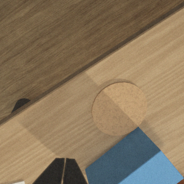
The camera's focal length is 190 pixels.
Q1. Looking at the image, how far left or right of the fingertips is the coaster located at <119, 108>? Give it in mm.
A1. right 72 mm

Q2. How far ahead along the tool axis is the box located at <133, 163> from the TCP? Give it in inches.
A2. 5.0 in

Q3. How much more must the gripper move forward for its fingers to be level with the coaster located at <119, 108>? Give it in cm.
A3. 17.8 cm

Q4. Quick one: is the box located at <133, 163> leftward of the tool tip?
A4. no

